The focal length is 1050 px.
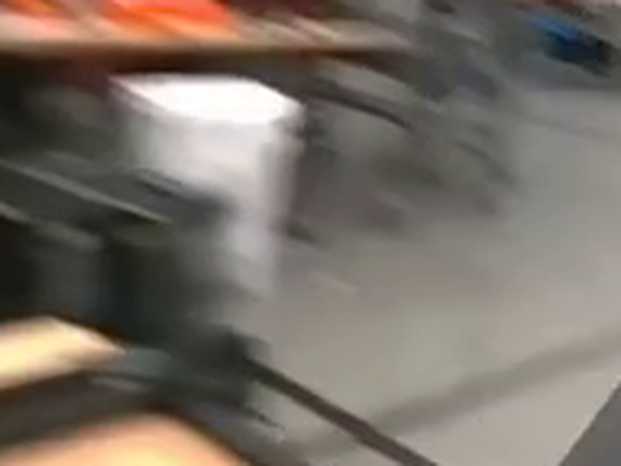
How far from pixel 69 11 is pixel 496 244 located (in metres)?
1.66

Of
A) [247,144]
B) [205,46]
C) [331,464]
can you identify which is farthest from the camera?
[205,46]

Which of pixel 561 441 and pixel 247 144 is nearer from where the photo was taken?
pixel 561 441

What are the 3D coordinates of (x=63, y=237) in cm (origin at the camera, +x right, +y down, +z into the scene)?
(-48.3, 0.8, 238.0)

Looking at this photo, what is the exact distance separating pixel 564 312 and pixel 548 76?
2582 millimetres

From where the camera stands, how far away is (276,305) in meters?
3.34

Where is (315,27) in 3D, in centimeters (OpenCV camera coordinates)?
(3.5, -72.5, 381.3)

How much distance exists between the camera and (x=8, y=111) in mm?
3550

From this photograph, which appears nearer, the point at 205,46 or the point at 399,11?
the point at 205,46

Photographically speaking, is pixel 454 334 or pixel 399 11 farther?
pixel 399 11

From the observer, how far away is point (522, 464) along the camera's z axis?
244.0 centimetres

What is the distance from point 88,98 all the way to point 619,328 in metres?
1.84

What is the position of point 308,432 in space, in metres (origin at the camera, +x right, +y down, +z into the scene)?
(0.011, 0.471, 2.587)

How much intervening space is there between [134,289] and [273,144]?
908 mm

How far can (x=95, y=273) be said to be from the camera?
2442 mm

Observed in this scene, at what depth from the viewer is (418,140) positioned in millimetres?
4308

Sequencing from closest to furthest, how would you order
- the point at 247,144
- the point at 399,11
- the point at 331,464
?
the point at 331,464, the point at 247,144, the point at 399,11

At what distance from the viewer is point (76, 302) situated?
243.5 cm

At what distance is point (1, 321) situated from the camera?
243.9 centimetres

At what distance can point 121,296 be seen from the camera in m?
2.47

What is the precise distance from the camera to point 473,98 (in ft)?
14.96

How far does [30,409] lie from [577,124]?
200.94 inches

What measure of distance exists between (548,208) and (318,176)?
100.5 cm
